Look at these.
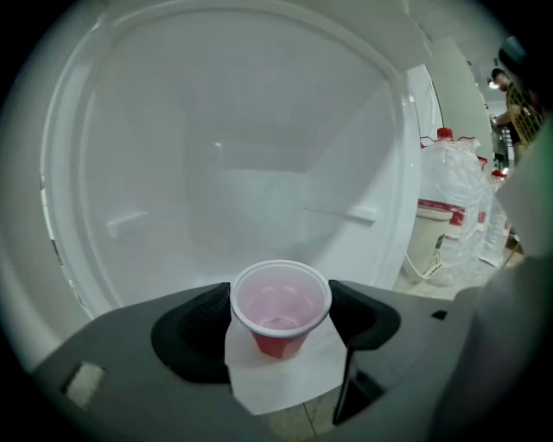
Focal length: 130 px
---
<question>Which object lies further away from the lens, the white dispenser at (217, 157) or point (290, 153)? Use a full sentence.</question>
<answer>Of the white dispenser at (217, 157) and point (290, 153), the one sitting further away is point (290, 153).</answer>
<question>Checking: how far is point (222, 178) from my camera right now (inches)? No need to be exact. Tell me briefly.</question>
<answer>The camera's distance to point (222, 178) comes out to 8 inches.</answer>
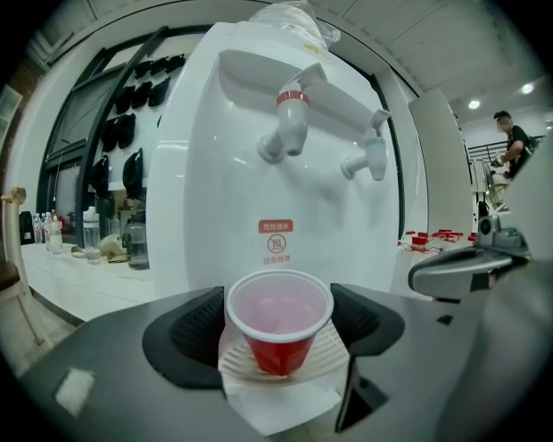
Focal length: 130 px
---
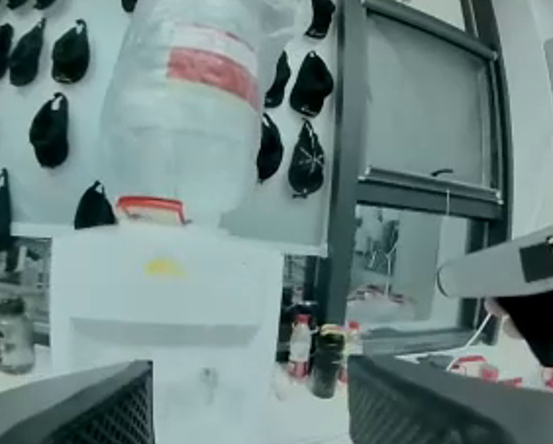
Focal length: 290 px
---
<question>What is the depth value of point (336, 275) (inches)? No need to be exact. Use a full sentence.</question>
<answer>In this image, the depth of point (336, 275) is roughly 41 inches.</answer>
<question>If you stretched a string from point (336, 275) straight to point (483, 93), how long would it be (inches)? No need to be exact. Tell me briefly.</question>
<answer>Straight-line distance, point (336, 275) to point (483, 93): 49 inches.</answer>
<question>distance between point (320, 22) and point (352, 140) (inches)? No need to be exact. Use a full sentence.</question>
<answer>In the real scene, point (320, 22) and point (352, 140) are separated by 20 inches, point to point.</answer>
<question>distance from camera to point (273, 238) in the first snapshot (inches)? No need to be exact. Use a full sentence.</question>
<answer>Relative to the camera, point (273, 238) in the first snapshot sits at a depth of 9 inches.</answer>
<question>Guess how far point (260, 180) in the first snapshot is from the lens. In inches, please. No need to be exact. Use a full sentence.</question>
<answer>In camera coordinates, point (260, 180) in the first snapshot has a depth of 8 inches.</answer>
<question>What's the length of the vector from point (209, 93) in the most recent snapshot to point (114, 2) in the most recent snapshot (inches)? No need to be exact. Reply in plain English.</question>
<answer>Straight-line distance, point (209, 93) in the most recent snapshot to point (114, 2) in the most recent snapshot: 39 inches.</answer>
